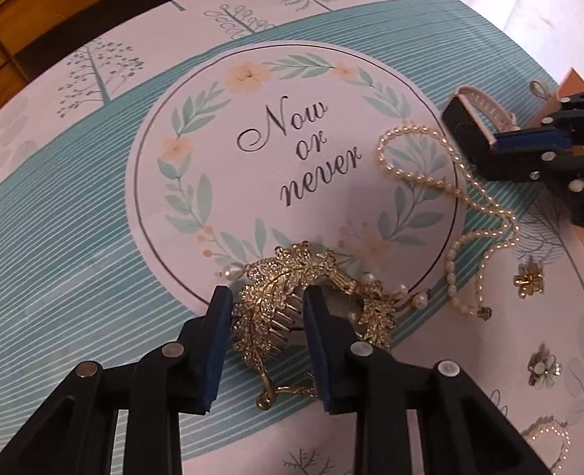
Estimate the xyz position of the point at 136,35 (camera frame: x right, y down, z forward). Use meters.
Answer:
(-0.144, -0.189, 0.199)

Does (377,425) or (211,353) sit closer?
(377,425)

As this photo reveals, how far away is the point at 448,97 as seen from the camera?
178 millimetres

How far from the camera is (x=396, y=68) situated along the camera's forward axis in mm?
185

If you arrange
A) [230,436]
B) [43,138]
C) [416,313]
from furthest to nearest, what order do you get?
1. [43,138]
2. [416,313]
3. [230,436]

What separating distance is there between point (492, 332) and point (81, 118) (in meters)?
0.31

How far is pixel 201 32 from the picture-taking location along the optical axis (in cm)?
19.5

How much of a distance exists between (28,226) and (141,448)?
0.18 metres

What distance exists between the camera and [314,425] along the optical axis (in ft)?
0.38

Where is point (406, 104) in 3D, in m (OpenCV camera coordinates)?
(0.079, -0.087, 0.173)

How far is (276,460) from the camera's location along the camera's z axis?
110 mm

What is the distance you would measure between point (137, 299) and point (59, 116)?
17.4 cm

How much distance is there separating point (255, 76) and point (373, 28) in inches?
4.91

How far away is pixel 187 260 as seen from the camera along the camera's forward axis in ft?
0.45

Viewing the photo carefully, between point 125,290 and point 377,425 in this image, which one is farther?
point 125,290

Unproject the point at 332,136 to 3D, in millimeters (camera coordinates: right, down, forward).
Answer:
(24, -58, 163)

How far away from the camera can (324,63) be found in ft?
0.60

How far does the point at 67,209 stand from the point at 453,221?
0.23 m

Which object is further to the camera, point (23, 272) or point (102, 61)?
point (102, 61)

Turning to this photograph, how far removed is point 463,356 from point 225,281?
12.9cm

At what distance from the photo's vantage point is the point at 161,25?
0.665ft

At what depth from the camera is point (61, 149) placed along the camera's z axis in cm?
15.8

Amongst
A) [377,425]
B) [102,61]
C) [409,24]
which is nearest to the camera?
[377,425]
